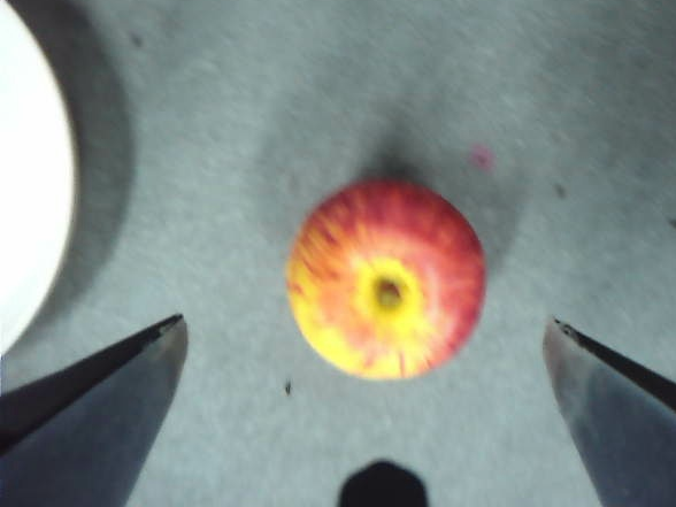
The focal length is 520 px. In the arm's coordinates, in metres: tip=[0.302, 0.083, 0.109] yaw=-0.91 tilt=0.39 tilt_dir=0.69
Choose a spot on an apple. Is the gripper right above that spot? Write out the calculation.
Apple: at (386, 279)
Where the gripper would land: (376, 309)
Error right in the image ≈ 0.003 m
Error up in the image ≈ 0.010 m
Image right, in the arm's axes = (cos(yaw), sin(yaw)) = (cos(-0.91), sin(-0.91)) = (0.614, -0.790)
Image up, in the arm's axes = (-sin(yaw), cos(yaw)) = (0.790, 0.614)
Move = error right · image right + error up · image up = 0.003 · (0.614, -0.790) + 0.010 · (0.790, 0.614) = (0.010, 0.004) m
New position = tip + move = (0.302, 0.083) + (0.010, 0.004) = (0.312, 0.087) m
Length of the move = √(0.010² + 0.004²) = 0.011 m
Lined up (within 0.02 m)? 0.011 < 0.02, so yes
